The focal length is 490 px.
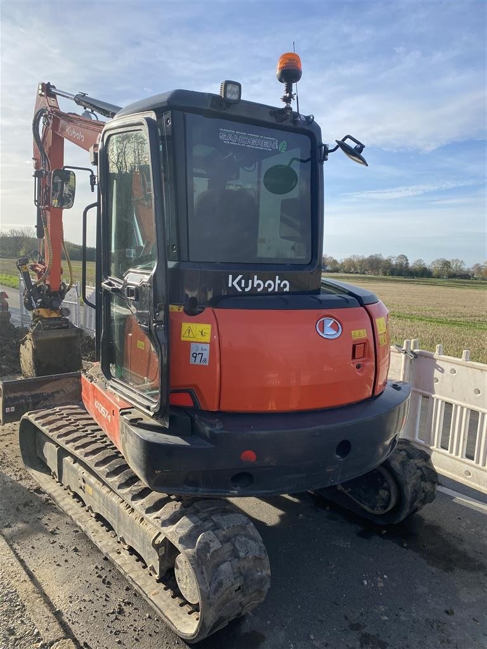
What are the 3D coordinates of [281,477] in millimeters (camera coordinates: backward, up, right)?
(-3062, -958, 240)

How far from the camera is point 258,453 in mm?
2961

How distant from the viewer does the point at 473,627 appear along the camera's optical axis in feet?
10.7

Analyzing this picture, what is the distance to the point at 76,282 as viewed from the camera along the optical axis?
1197cm

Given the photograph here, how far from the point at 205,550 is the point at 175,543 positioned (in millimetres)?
185

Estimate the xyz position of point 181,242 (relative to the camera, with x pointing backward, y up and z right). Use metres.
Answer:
(-2.99, 0.50, -0.38)

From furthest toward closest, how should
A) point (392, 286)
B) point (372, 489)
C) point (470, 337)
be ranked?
point (392, 286) → point (470, 337) → point (372, 489)

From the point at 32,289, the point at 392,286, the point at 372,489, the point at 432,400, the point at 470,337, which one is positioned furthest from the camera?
the point at 392,286

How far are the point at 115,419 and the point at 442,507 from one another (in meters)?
3.37

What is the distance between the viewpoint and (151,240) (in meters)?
3.09

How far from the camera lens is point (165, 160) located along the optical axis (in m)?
2.96

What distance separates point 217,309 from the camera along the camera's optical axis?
300 cm

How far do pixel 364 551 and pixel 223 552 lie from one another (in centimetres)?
177

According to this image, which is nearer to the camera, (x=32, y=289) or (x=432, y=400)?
(x=432, y=400)

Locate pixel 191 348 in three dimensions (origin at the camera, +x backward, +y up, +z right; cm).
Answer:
(-298, -15, -32)

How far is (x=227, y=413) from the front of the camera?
3.08 metres

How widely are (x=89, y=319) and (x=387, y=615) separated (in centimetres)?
961

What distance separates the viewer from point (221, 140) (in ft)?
10.3

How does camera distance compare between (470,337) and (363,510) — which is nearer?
(363,510)

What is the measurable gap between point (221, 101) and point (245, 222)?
755mm

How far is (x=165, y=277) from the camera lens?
287 cm

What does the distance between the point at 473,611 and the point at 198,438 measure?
233cm

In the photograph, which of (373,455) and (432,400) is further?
(432,400)
